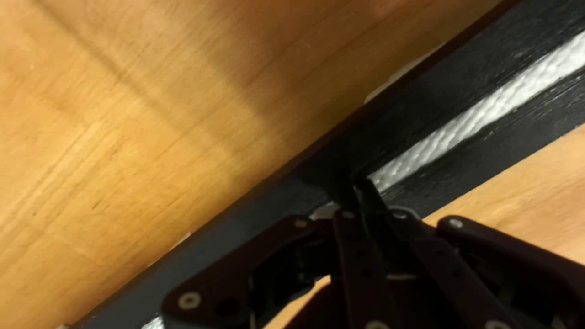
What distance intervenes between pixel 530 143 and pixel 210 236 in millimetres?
169

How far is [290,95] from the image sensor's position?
203mm

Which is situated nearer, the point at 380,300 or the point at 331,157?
the point at 380,300

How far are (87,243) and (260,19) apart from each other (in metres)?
0.212

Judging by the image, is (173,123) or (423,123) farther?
(173,123)

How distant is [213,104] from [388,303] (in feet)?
0.536

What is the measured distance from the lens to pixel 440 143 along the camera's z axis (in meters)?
0.161

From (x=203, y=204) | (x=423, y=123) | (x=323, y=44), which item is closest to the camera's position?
(x=423, y=123)

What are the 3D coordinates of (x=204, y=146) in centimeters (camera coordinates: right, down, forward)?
(-5.9, -1.3, 21.9)

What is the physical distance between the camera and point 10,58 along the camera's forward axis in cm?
19.0

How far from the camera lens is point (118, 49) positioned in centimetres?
18.9

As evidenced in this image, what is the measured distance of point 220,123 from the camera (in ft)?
0.694

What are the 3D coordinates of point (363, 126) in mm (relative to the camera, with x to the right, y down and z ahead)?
(32, -19, 157)

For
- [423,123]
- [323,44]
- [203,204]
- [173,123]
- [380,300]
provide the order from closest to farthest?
1. [380,300]
2. [423,123]
3. [323,44]
4. [173,123]
5. [203,204]

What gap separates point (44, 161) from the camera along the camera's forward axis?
0.223 metres

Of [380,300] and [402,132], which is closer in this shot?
[380,300]

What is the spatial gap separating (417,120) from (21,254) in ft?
1.000

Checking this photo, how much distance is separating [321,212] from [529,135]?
10.6cm

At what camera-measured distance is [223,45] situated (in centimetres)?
18.9

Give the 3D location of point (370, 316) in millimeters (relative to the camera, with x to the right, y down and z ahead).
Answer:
(16, 32, 71)

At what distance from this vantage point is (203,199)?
0.787 ft

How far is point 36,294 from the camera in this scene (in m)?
0.285

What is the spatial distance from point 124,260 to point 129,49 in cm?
16.7
